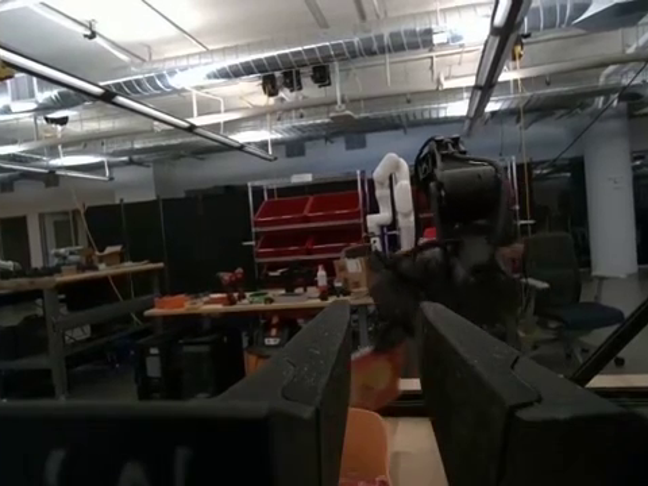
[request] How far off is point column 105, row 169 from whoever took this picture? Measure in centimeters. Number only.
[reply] 512.8
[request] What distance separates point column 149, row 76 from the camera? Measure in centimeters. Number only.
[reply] 371.1
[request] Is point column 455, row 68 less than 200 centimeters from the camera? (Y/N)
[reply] N
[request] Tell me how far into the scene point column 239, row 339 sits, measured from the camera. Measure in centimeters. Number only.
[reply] 298.8
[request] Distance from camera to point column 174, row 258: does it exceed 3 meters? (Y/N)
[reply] Y
